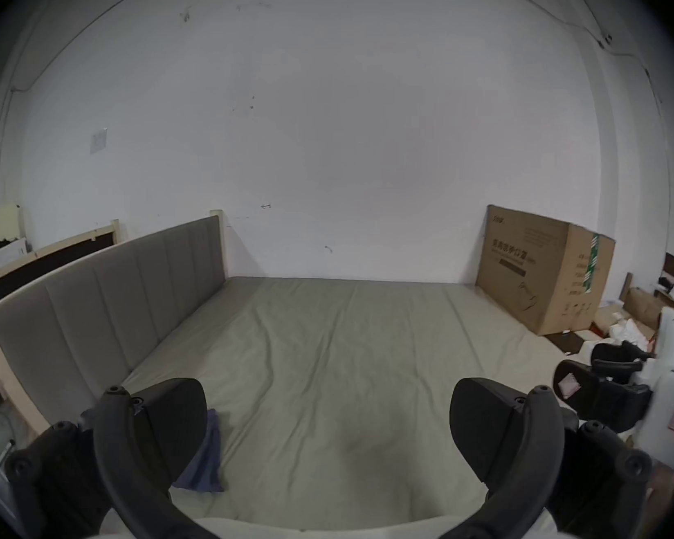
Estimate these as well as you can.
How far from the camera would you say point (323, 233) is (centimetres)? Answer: 120.4 cm.
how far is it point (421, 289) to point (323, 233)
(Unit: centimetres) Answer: 59.4 cm.
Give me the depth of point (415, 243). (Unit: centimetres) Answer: 122.3 cm.
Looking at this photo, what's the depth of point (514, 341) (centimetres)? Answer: 71.3 cm.
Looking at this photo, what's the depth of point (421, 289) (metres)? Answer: 1.177 m.
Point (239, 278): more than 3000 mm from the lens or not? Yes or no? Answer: No.
